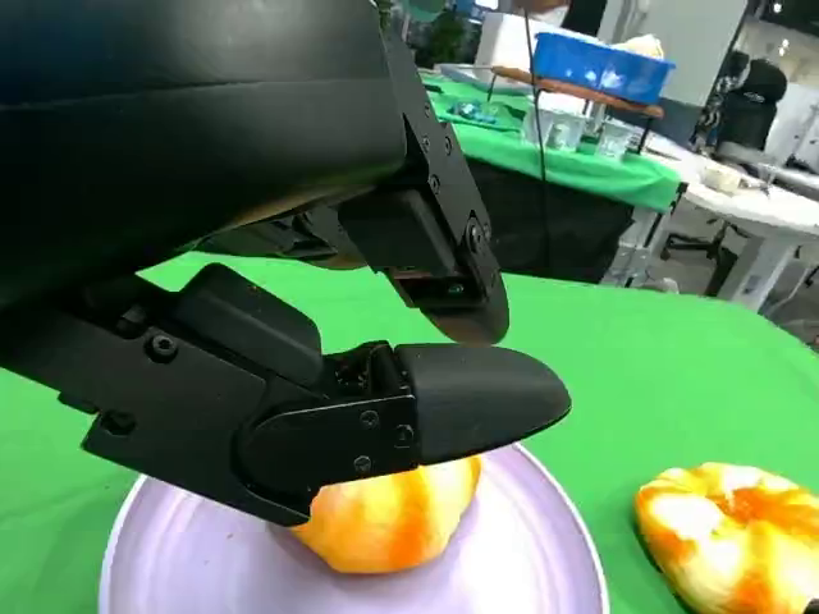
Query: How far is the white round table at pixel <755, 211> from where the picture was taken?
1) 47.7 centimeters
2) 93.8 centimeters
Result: 2
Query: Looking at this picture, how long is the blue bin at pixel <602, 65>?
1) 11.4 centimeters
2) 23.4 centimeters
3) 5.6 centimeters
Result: 2
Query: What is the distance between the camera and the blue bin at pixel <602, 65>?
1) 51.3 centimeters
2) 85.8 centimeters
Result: 2
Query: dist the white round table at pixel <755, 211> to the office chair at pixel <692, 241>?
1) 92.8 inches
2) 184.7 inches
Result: 1
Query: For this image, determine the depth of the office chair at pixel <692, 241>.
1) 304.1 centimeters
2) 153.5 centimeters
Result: 1
